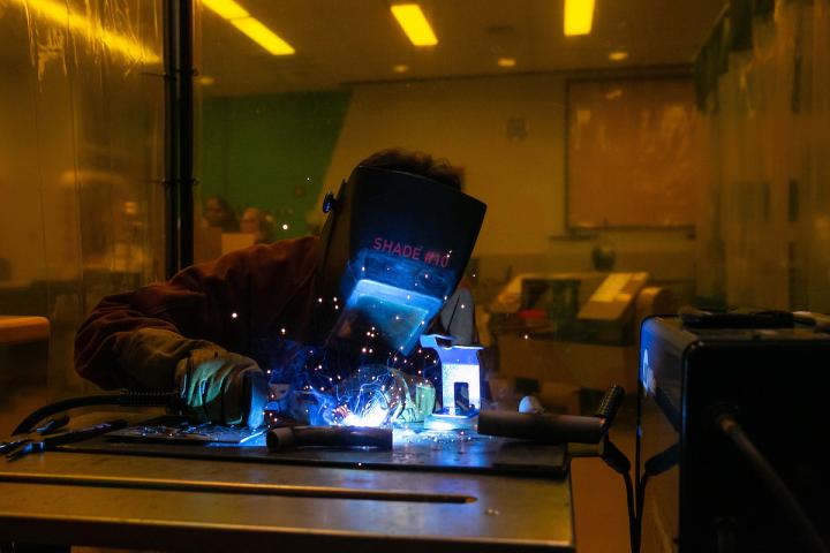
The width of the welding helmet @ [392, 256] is 25 cm.
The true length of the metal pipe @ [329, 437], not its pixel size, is 18 cm.
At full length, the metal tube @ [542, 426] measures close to 19 cm.
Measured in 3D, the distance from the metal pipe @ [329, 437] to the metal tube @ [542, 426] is 32 cm.
